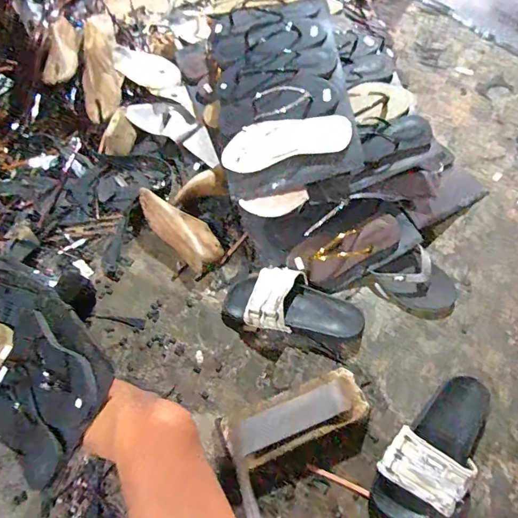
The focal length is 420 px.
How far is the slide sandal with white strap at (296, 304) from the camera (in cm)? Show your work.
Edge pixels: (225, 298), (364, 318)
True size ≈ 26.6 cm
Size in pixels = √((364 − 225)² + (318 − 298)²) = 140 px
Distance = focal length × true size ÷ size in pixels = 420 × 26.6 ÷ 140 = 79.8 cm
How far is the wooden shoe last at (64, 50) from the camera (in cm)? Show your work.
Edge pixels: (63, 16), (54, 84)
True size ≈ 16.6 cm
Size in pixels = √((63 − 54)² + (84 − 16)²) = 69 px
Distance = focal length × true size ÷ size in pixels = 420 × 16.6 ÷ 69 = 101.0 cm
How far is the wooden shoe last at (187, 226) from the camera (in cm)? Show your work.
Edge pixels: (140, 188), (214, 264)
True size ≈ 22.1 cm
Size in pixels = √((214 − 140)² + (264 − 188)²) = 106 px
Distance = focal length × true size ÷ size in pixels = 420 × 22.1 ÷ 106 = 87.6 cm
